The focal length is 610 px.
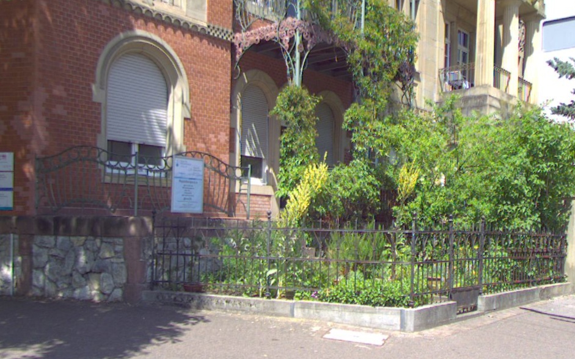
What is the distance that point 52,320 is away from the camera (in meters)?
8.00

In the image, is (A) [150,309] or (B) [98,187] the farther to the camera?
(B) [98,187]

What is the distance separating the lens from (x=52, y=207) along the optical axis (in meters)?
10.1

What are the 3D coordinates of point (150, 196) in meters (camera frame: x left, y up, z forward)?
(2.65, -0.33, 11.72)

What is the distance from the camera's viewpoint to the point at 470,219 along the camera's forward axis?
12.5m

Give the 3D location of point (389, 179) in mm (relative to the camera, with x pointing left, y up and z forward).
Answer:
(-2315, 4, 13862)

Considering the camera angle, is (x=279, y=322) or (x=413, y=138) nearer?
(x=279, y=322)

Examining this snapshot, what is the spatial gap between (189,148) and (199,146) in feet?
0.90

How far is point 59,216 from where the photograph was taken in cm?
977

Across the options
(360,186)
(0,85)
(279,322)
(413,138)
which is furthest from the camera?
(413,138)

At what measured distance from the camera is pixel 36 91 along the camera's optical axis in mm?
10216

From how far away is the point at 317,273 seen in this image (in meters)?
8.78

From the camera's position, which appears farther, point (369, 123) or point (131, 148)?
point (369, 123)

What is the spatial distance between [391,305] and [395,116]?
26.0ft

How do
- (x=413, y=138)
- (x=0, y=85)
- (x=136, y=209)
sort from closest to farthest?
(x=136, y=209), (x=0, y=85), (x=413, y=138)

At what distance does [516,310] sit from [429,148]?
4.01 m

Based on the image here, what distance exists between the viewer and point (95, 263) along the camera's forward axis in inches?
374

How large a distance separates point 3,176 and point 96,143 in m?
1.62

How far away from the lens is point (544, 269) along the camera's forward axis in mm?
12071

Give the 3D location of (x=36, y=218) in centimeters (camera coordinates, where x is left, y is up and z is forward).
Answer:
(412, -63, 993)

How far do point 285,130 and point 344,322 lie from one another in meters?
5.00

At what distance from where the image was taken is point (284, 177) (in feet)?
39.9

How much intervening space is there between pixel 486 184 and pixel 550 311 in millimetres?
4271
